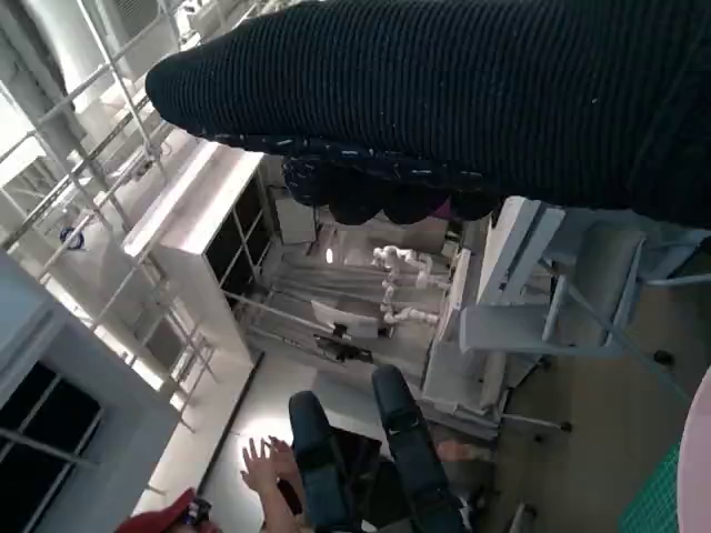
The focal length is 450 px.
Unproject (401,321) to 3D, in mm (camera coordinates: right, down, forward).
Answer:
(448, 536, 4234)

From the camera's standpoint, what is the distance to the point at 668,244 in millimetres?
1705

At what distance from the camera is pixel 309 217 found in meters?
4.52

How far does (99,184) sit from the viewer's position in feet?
9.17

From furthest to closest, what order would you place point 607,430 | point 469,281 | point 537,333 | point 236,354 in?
point 236,354 > point 469,281 > point 607,430 > point 537,333

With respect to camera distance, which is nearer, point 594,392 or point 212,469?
point 594,392

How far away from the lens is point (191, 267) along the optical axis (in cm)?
327.2

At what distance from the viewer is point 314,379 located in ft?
14.29

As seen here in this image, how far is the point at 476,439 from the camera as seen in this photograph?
3.82m

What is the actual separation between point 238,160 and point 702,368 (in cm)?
315.7

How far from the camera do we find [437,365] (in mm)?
3122

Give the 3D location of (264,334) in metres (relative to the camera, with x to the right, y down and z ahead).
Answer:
(-0.863, 0.677, 4.322)

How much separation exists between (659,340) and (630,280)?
2.362 feet

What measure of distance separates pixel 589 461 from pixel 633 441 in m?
0.39

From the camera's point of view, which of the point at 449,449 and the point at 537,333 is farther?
the point at 449,449

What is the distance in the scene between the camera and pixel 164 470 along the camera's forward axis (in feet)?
13.00

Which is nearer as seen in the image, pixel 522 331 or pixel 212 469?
pixel 522 331

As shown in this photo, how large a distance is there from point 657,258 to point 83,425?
3.49 metres

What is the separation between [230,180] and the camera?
3.44 metres

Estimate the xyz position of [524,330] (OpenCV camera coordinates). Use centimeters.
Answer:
(57.1, 22.0, 149.3)

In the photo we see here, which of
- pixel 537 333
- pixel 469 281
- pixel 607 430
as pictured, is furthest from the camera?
pixel 469 281

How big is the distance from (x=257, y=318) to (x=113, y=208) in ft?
6.14

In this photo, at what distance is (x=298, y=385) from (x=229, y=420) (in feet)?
2.31
